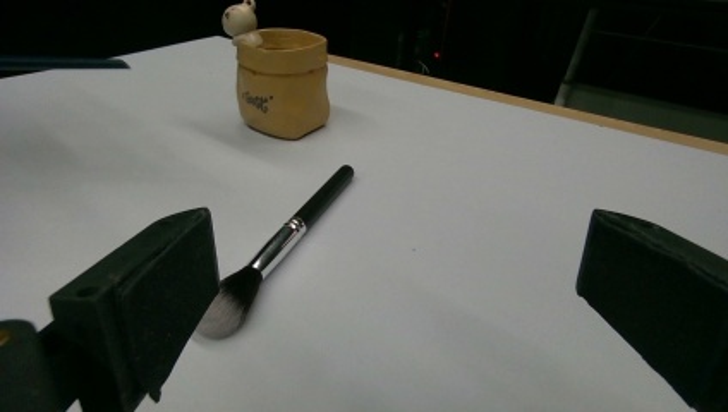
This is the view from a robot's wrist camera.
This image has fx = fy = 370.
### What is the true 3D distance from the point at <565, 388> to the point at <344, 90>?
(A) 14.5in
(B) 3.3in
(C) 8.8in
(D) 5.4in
A

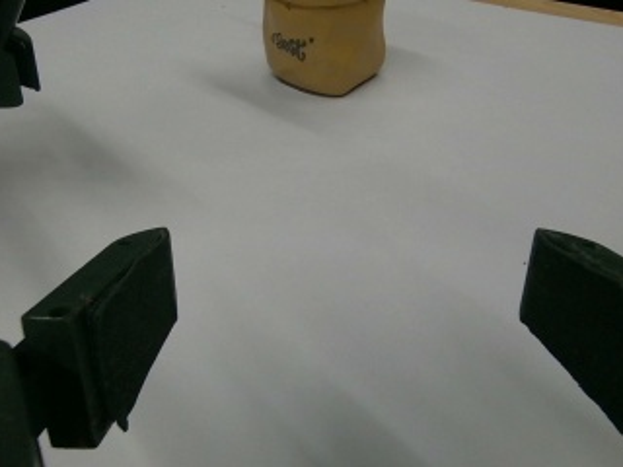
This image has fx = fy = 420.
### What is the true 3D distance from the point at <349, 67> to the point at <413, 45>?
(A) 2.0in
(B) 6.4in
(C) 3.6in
C

